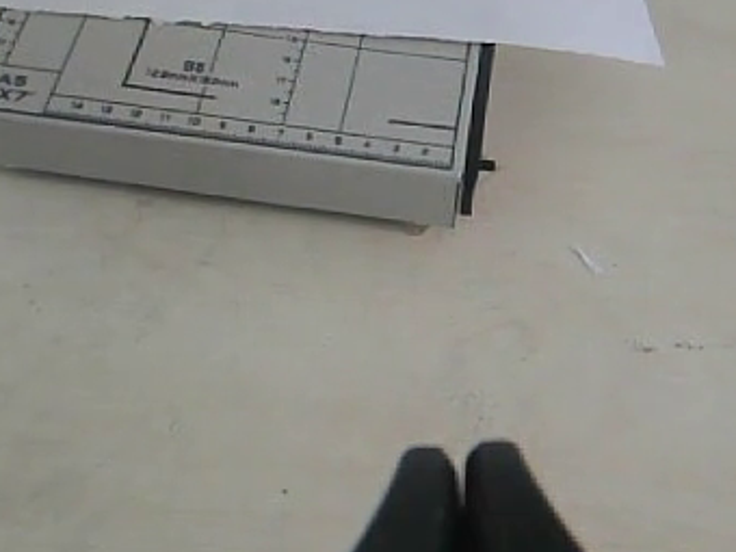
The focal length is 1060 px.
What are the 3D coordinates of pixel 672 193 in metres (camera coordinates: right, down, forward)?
(0.116, -0.031, 0.400)

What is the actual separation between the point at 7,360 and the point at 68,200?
6.6 cm

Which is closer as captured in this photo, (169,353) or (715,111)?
(169,353)

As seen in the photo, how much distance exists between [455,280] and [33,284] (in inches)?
5.79

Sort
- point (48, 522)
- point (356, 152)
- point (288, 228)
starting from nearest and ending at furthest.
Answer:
point (48, 522), point (356, 152), point (288, 228)

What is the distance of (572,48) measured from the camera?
0.39 m

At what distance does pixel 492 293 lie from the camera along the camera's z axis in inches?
14.93

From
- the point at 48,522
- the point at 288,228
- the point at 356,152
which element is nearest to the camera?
the point at 48,522

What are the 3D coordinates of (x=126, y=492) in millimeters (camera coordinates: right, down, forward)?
(-75, 67, 345)

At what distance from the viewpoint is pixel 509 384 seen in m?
0.36

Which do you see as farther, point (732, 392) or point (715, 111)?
point (715, 111)

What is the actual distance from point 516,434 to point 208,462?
99mm

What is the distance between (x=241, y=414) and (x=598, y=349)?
123mm

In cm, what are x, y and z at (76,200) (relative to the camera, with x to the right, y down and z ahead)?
(-10.6, -2.8, 40.3)

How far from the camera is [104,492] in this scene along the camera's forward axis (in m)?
0.34

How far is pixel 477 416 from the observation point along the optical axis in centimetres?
35.5

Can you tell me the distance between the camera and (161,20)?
399 mm

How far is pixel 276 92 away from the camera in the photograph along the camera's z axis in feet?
1.25

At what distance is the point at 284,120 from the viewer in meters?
0.37

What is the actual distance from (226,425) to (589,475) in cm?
11.9

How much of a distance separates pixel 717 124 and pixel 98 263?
243mm

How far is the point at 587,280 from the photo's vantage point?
381 millimetres
